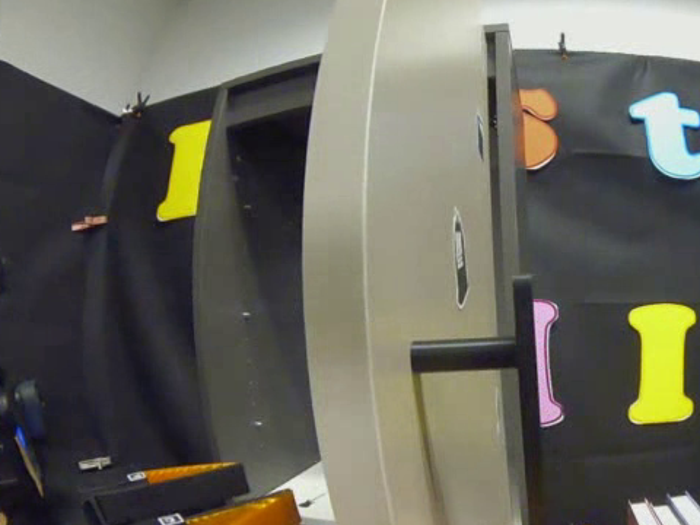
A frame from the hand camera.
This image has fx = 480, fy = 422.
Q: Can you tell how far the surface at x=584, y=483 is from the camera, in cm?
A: 79.1 centimetres
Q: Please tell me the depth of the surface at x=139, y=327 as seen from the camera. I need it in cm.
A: 110.3 centimetres
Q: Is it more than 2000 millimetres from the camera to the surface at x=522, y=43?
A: No
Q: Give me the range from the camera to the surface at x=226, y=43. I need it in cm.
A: 145.4 centimetres
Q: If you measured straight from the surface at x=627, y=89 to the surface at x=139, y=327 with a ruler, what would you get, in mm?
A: 1332 millimetres
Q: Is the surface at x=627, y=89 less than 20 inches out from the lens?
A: No
